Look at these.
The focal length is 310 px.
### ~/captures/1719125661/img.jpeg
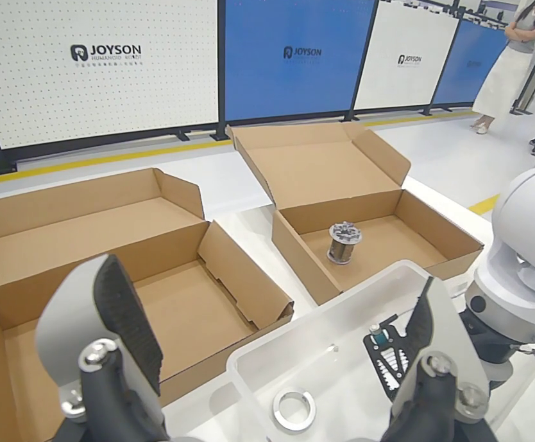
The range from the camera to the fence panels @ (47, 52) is 169.6cm.
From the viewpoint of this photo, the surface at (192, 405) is 32.4cm away.
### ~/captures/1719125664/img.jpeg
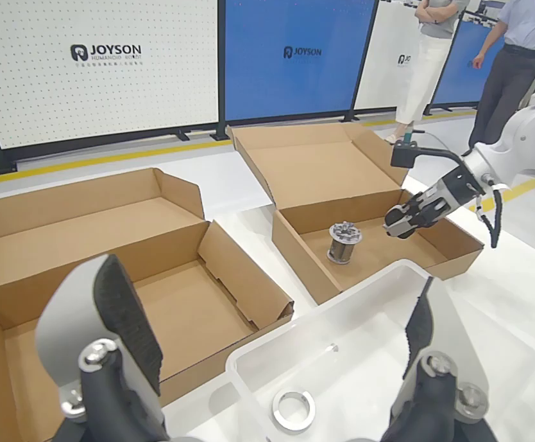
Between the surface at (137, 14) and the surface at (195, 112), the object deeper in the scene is the surface at (195, 112).
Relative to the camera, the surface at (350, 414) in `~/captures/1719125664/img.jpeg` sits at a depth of 33.5cm.
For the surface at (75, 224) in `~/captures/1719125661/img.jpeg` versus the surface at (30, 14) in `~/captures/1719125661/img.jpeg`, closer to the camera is the surface at (75, 224) in `~/captures/1719125661/img.jpeg`.
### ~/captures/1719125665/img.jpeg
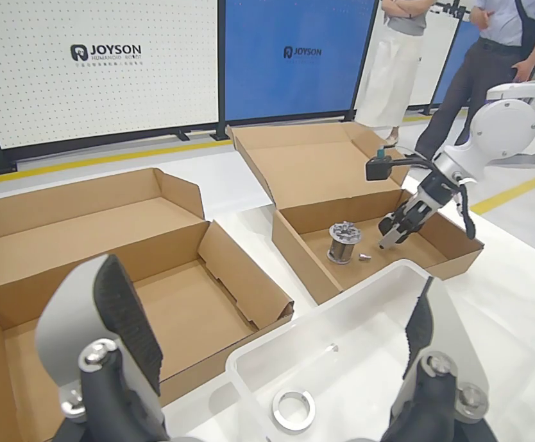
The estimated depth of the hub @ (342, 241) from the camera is 51.1cm.
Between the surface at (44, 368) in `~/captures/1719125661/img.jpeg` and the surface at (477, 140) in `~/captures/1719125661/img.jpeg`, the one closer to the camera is the surface at (44, 368) in `~/captures/1719125661/img.jpeg`.
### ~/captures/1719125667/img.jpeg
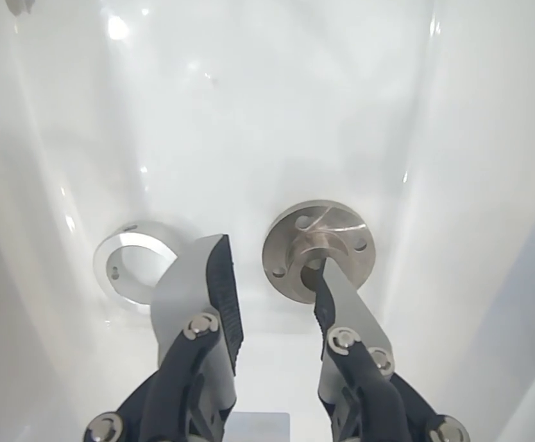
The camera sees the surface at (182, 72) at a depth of 13.5cm.
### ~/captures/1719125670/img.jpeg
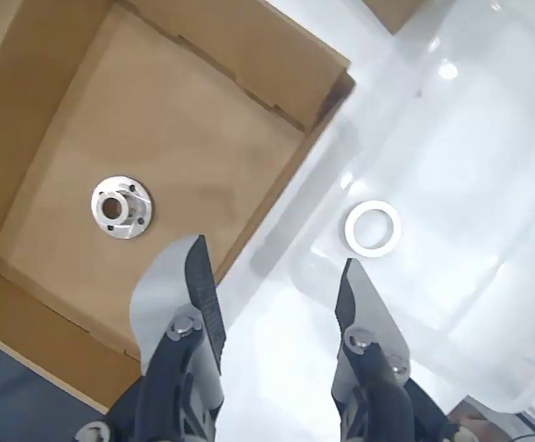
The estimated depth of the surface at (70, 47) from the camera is 26.5cm.
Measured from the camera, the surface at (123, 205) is 27.5cm away.
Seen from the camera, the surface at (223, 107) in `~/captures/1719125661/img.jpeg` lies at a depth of 226.1cm.
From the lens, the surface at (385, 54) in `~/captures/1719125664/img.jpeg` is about 268.7cm away.
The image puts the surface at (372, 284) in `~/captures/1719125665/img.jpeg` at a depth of 40.3cm.
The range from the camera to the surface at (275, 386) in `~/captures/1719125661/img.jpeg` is 35.4cm.
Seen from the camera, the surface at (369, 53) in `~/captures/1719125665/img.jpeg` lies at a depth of 260.0cm.
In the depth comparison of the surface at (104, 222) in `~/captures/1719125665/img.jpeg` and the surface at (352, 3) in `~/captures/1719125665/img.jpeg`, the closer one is the surface at (104, 222) in `~/captures/1719125665/img.jpeg`.
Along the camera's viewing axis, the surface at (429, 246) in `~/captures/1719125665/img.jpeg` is 60.8cm out.
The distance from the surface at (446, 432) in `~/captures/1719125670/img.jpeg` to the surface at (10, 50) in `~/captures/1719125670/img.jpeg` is 33.0cm.
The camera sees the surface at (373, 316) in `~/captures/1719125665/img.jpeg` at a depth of 45.7cm.
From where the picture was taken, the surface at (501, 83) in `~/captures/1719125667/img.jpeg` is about 13.0cm away.
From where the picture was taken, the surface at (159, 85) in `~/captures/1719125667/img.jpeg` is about 13.7cm away.
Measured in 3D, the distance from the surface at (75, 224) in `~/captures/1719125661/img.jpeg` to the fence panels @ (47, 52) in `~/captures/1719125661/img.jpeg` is 170.0cm.
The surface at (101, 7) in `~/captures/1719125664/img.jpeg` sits 170.9cm from the camera.
